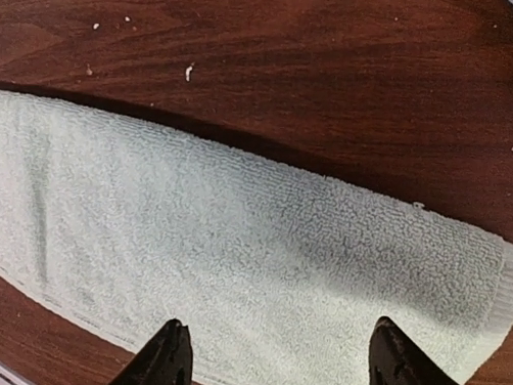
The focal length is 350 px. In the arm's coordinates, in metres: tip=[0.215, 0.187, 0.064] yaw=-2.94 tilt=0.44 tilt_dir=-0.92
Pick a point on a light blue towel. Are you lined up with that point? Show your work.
Light blue towel: at (130, 224)
Going straight down, the gripper lands at: (302, 275)
Gap right in the image ≈ -0.086 m
Gap up in the image ≈ 0.019 m
Image right, in the arm's axes = (cos(yaw), sin(yaw)) = (cos(-2.94), sin(-2.94)) = (-0.980, -0.200)
Image up, in the arm's axes = (-sin(yaw), cos(yaw)) = (0.200, -0.980)
Move = gap right · image right + gap up · image up = -0.086 · (-0.980, -0.200) + 0.019 · (0.200, -0.980) = (0.088, -0.001) m
Target = tip + move = (0.215, 0.187) + (0.088, -0.001) = (0.303, 0.186) m
Length of the move = √(0.088² + (-0.001)²) = 0.088 m
Lined up (within 0.02 m)? 0.088 ≥ 0.02, so no
